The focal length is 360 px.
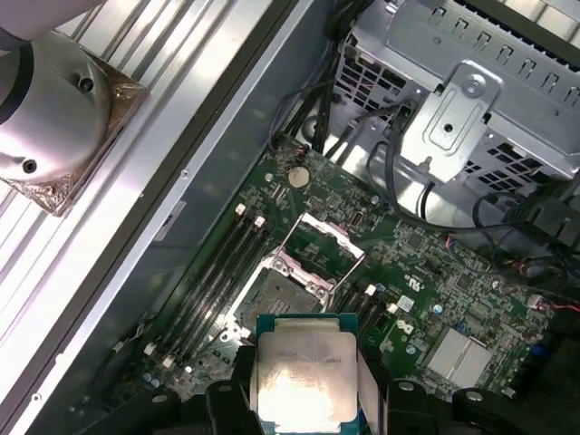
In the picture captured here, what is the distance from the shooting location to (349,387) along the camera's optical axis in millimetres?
152

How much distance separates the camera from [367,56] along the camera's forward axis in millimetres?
267

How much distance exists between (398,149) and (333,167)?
86 mm

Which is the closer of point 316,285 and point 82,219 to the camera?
point 316,285

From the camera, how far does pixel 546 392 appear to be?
282 mm

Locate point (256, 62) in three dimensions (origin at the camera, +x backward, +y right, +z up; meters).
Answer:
(-0.192, -0.017, 0.086)

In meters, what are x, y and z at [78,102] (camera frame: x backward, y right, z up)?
(-0.319, -0.188, 0.106)

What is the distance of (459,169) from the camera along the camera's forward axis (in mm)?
254

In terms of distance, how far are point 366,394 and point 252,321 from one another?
0.664ft

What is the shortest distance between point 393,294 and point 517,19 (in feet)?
0.78

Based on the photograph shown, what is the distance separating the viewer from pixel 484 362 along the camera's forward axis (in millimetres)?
314

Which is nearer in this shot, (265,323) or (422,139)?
(265,323)

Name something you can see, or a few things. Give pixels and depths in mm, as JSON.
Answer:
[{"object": "green motherboard", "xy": [426, 272], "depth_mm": 330}, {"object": "cpu cover", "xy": [323, 244], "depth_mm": 333}]

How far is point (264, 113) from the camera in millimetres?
262

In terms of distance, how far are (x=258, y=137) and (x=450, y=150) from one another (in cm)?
14.7

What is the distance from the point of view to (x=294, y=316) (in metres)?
0.16

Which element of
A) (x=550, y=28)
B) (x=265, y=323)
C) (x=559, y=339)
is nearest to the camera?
(x=265, y=323)

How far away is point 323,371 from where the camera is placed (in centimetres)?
15.3
